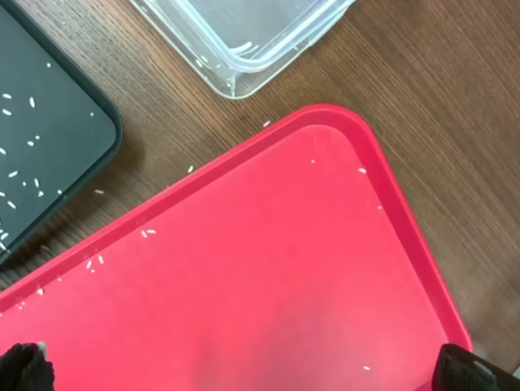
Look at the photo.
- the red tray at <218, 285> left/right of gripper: left
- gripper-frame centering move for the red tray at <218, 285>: left 0.021 m; down 0.120 m
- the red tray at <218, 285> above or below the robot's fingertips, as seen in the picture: above
